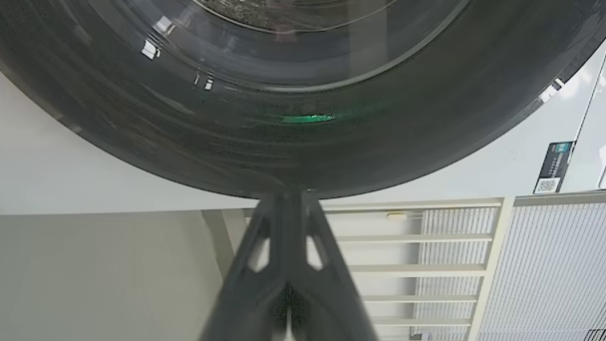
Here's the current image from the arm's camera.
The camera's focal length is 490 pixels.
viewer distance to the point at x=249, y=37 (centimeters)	45.3
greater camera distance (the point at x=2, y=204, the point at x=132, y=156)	point at x=2, y=204
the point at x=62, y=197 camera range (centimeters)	54.8
